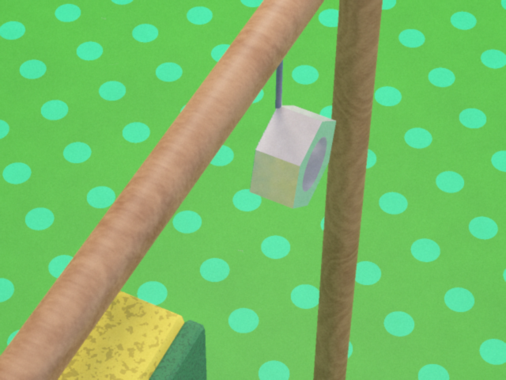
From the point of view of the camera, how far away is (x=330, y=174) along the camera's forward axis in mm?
659

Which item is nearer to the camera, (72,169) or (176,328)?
(176,328)

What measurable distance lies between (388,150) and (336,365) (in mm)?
363

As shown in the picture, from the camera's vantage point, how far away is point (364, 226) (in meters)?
1.060

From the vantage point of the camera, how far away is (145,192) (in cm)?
45.0

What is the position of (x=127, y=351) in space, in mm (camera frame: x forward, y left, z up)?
(446, 36, -46)

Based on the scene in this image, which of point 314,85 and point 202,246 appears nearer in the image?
point 202,246

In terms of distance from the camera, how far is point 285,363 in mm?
988

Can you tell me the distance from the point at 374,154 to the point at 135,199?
26.18 inches

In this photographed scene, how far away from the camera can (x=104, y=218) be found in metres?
0.447

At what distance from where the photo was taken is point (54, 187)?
108.0 centimetres

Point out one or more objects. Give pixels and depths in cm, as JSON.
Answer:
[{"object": "nut", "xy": [292, 156], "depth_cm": 53.1}]

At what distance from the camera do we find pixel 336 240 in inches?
27.05

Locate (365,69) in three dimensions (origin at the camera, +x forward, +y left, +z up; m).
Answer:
(0.604, -0.044, 0.047)

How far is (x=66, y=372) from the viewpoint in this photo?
44.2 centimetres

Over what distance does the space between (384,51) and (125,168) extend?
0.222 m

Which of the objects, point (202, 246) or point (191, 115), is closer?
point (191, 115)

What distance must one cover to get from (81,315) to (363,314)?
0.602 meters
